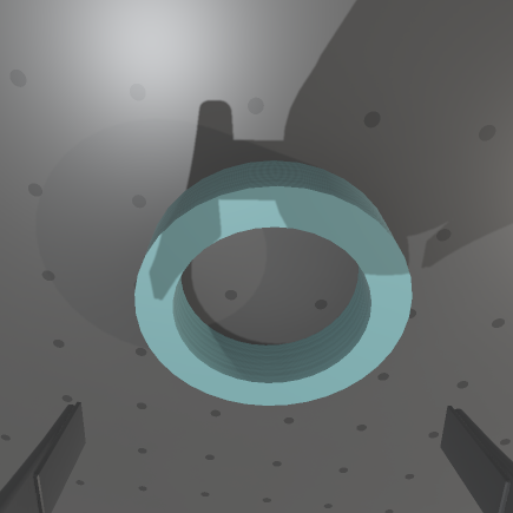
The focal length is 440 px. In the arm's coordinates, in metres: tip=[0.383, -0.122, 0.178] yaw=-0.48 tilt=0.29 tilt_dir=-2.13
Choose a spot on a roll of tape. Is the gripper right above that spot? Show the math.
Roll of tape: pixel (284, 363)
Spot straight below the gripper: (257, 263)
Offset right in the image ~ 0.013 m
Offset up in the image ~ -0.045 m
Image right, in the arm's axes = (cos(yaw), sin(yaw)) = (cos(-0.48), sin(-0.48)) = (0.887, -0.462)
Image up, in the arm's axes = (-sin(yaw), cos(yaw)) = (0.462, 0.887)
Move = offset right * image right + offset up * image up = 0.013 * (0.887, -0.462) + (-0.045) * (0.462, 0.887) = (-0.009, -0.046) m
Target = tip + move = (0.383, -0.122) + (-0.009, -0.046) = (0.374, -0.168) m
Length of the move = sqrt((-0.009)**2 + (-0.046)**2) = 0.047 m
Lined up (within 0.02 m)? 0.047 >= 0.02, so no
